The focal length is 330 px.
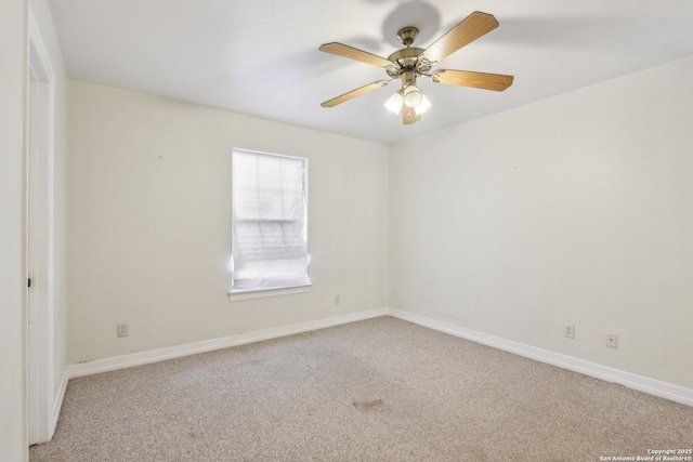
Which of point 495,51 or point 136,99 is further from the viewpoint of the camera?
point 136,99

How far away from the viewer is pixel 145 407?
7.38 feet

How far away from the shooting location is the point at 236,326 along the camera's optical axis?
3.50 m

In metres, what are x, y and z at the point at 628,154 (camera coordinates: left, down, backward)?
(-2.24, -0.61, -2.61)

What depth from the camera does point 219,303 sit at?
11.2ft

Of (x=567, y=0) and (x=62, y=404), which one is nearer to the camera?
(x=567, y=0)

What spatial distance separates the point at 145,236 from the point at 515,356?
3.66 metres

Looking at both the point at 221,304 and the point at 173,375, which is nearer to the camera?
the point at 173,375

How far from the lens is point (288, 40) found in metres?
2.12

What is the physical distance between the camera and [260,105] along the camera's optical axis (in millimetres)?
3256

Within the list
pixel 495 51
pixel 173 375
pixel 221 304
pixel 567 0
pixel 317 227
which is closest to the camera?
pixel 567 0

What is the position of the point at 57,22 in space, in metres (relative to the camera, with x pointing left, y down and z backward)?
(1.72, -1.24, -1.96)

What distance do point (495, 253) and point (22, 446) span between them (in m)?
3.65

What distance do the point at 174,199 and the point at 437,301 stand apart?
3.13m

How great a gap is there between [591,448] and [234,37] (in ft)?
10.6

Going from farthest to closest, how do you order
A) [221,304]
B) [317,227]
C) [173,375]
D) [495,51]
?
1. [317,227]
2. [221,304]
3. [173,375]
4. [495,51]

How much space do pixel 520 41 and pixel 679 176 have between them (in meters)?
1.55

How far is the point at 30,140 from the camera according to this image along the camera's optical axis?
6.02ft

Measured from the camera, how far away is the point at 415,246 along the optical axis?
14.3ft

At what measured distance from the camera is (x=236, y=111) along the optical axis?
136 inches

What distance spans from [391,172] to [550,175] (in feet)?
6.92

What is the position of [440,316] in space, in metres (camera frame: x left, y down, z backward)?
(-1.14, 1.04, -4.02)

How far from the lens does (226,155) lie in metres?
3.45
